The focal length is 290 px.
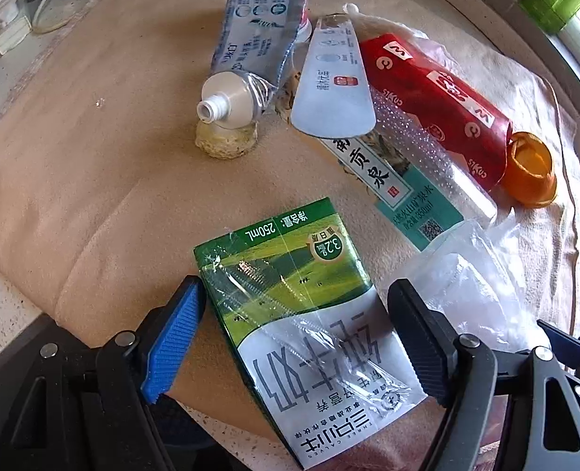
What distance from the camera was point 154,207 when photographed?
152 millimetres

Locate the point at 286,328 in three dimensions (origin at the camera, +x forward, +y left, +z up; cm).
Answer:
(10.7, 0.1, -3.6)

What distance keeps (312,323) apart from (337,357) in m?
0.017

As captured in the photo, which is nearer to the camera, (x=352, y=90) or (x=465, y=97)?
(x=352, y=90)

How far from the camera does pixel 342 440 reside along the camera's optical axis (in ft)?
0.306

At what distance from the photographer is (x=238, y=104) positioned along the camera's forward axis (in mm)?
125

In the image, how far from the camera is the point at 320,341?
0.107 m

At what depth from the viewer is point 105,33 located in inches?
6.78

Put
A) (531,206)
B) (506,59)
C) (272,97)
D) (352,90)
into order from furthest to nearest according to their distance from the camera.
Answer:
(506,59), (531,206), (272,97), (352,90)

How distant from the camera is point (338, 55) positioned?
0.123 metres

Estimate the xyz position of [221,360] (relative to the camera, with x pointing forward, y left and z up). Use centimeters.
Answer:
(13.4, 3.4, -6.4)

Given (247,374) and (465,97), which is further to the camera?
(465,97)

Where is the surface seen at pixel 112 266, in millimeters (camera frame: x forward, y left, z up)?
(136, 97, -19)

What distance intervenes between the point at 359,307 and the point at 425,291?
30 millimetres

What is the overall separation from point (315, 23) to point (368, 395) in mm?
272

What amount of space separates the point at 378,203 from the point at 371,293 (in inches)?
2.04

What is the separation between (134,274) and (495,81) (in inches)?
15.19

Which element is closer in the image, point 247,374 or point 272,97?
point 247,374

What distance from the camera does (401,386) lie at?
102 millimetres

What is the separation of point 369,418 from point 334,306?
51 mm

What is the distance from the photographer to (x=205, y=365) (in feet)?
0.434

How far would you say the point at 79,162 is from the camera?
147mm

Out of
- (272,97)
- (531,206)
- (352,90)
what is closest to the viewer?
(352,90)
